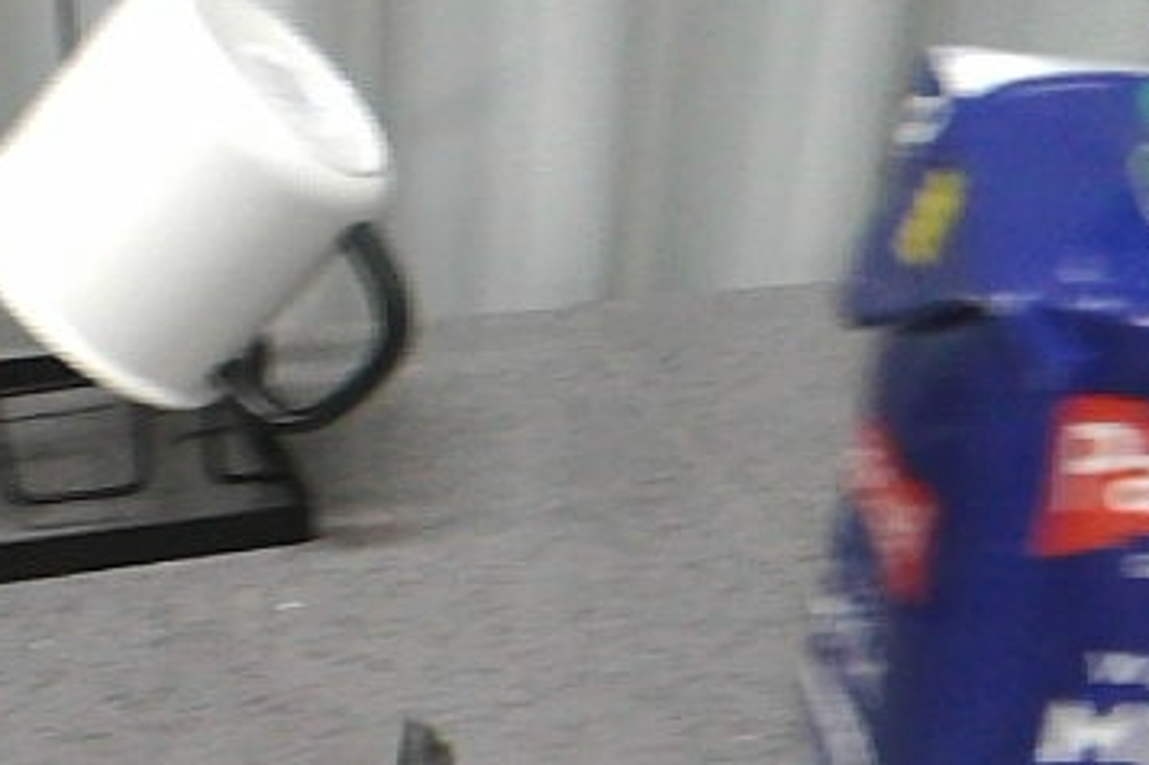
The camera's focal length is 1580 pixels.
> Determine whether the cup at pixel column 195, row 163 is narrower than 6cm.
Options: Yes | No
No
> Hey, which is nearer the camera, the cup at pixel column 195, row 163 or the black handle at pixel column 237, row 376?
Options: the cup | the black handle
the cup
